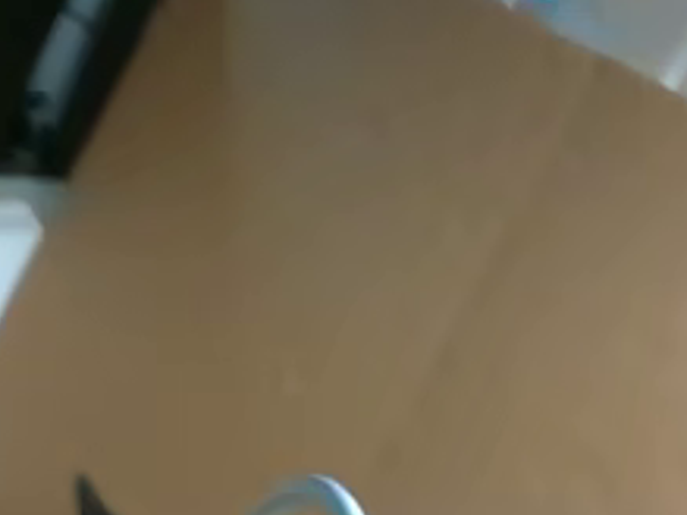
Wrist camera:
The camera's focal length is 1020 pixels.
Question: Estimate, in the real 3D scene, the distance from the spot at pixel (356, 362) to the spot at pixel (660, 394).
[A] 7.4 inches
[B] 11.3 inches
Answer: [B] 11.3 inches

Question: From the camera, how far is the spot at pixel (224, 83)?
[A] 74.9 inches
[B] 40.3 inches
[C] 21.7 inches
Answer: [B] 40.3 inches

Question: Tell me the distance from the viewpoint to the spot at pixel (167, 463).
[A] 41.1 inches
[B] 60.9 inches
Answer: [A] 41.1 inches

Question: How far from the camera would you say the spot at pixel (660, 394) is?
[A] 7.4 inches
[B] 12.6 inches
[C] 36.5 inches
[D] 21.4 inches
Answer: [C] 36.5 inches

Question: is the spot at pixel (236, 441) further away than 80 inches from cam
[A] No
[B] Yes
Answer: [A] No

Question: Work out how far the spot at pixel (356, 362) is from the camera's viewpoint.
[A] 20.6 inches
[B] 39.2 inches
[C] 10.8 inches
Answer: [B] 39.2 inches

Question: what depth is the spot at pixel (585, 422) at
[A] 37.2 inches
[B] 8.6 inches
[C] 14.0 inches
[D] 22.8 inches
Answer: [A] 37.2 inches

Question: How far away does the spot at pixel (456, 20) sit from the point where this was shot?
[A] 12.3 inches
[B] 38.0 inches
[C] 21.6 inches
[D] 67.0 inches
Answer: [B] 38.0 inches

